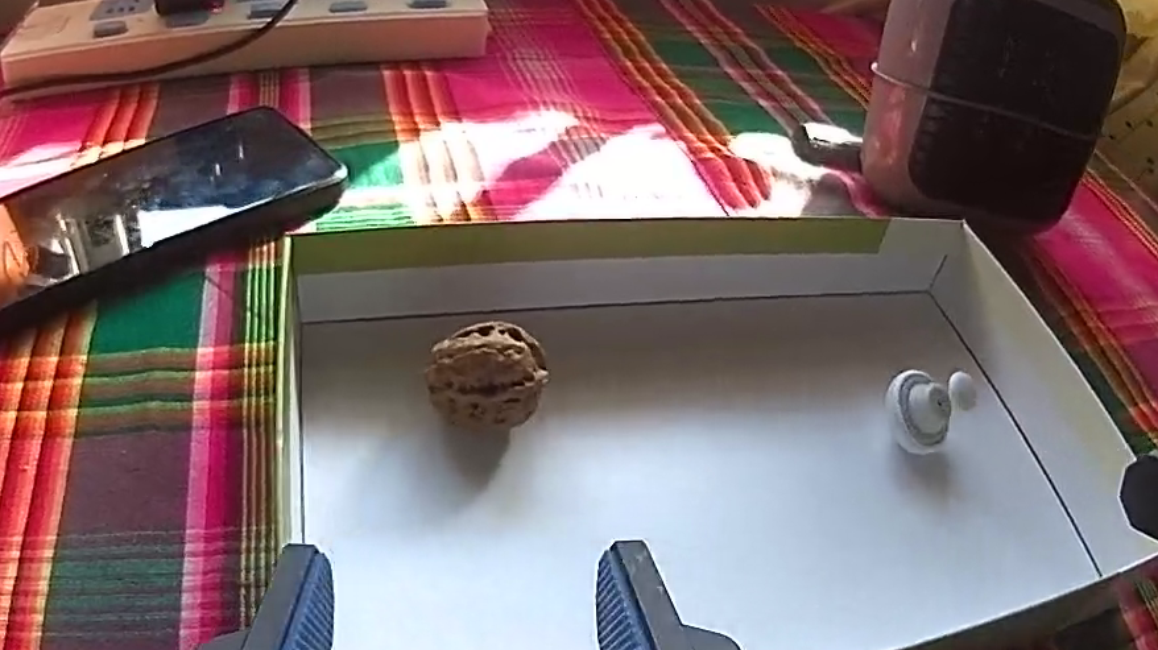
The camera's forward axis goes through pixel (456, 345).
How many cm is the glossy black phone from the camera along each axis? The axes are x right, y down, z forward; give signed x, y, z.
[-11.7, -5.1, 27.2]
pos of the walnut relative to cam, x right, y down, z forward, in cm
[0.7, 0.4, 20.8]
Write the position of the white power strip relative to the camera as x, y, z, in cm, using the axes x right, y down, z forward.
[-2.0, -17.2, 37.9]
